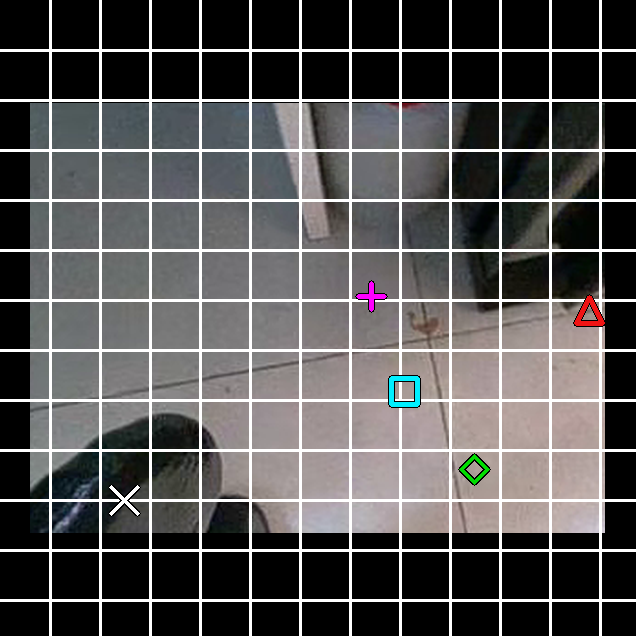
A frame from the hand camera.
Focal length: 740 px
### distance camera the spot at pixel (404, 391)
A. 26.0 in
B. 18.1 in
A

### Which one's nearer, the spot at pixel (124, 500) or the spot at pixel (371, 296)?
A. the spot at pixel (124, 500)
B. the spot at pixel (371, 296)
A

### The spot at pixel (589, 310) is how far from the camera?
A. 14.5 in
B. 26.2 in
B

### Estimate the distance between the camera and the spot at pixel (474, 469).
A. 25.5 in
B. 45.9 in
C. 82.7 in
A

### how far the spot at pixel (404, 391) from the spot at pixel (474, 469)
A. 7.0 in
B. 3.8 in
B

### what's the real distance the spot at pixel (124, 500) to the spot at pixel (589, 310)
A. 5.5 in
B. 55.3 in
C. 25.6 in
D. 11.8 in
C

